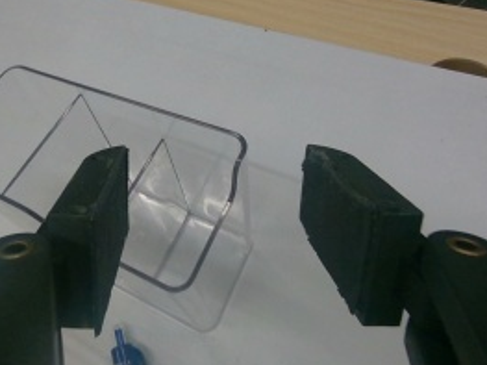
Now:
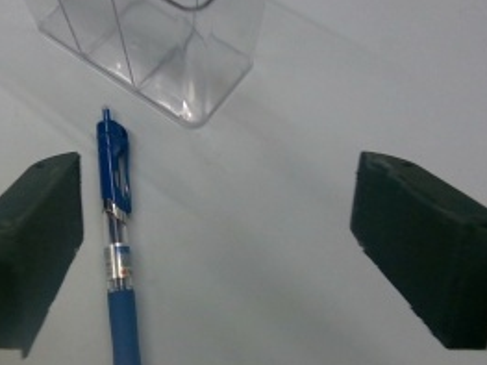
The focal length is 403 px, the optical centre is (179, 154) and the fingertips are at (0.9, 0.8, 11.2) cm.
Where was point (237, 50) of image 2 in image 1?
[234, 231]
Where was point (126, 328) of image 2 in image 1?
out of view
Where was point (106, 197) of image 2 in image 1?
out of view
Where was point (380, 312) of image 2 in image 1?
out of view
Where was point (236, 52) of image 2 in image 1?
[233, 234]
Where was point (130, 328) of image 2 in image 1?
out of view
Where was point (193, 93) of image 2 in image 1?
[201, 296]
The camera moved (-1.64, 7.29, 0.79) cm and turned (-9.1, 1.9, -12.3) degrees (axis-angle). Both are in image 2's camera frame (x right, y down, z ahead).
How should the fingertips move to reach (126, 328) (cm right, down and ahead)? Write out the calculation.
Match in image 1: out of view, so can't triangulate
Estimated depth ≈ 16.5 cm
Right of the camera = (x − centre x) × depth ÷ focal length = (126 − 179) × 16.5 ÷ 403 = -2.2 cm
Down from the camera = (y − centre y) × depth ÷ focal length = (328 − 154) × 16.5 ÷ 403 = 7.1 cm
Offset = (right, down, depth) − fingertips = (-2.2, 7.1, 16.5) − (0.9, 0.8, 11.2) = (-3.1, 6.3, 5.3) cm
Between the fingers? no
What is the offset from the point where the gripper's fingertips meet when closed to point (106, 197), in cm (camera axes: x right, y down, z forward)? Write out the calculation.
Match in image 1: out of view, so can't triangulate
Estimated depth ≈ 19.3 cm
Right of the camera = (x − centre x) × depth ÷ focal length = (106 − 179) × 19.3 ÷ 403 = -3.5 cm
Down from the camera = (y − centre y) × depth ÷ focal length = (197 − 154) × 19.3 ÷ 403 = 2.1 cm
Offset = (right, down, depth) − fingertips = (-3.5, 2.1, 19.3) − (0.9, 0.8, 11.2) = (-4.4, 1.3, 8.1) cm
Between the fingers? no
